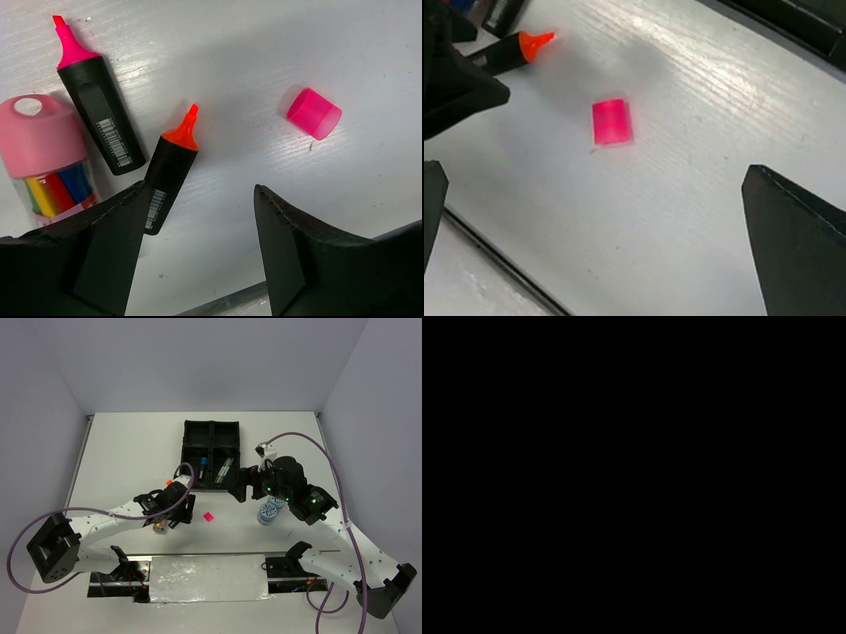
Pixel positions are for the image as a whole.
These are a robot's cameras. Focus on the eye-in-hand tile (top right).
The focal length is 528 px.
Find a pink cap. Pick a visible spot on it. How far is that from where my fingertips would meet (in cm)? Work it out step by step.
Where the fingertips would meet: at (590, 177), depth ≈ 14.9 cm
Pink cap: at (610, 121), depth ≈ 38.3 cm
Forward = object depth − fingertip depth = 38.3 − 14.9 = 23.4 cm
Right of the fingertips ≈ 0.5 cm
Down from the fingertips ≈ -1.1 cm
Total distance = √(forward² + right² + down²) = √(23.4² + 0.5² + (-1.1)²) = 23.4 cm
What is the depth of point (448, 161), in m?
0.450
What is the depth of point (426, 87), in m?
0.308
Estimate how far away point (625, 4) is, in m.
0.402
